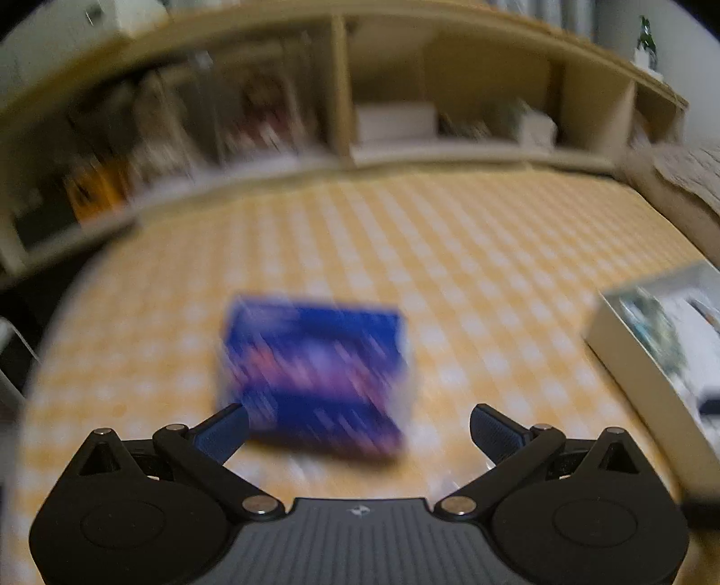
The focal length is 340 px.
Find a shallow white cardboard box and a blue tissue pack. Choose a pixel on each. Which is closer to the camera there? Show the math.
Shallow white cardboard box: pixel (633, 368), depth: about 20.4 cm
Blue tissue pack: pixel (316, 374), depth: about 18.3 cm
Depths: 18.3 < 20.4
Answer: blue tissue pack
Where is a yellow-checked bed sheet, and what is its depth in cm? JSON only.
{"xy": [496, 265], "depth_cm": 32.7}
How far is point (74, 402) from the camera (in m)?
0.198
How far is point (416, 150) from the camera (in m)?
0.515
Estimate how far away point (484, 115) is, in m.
0.676
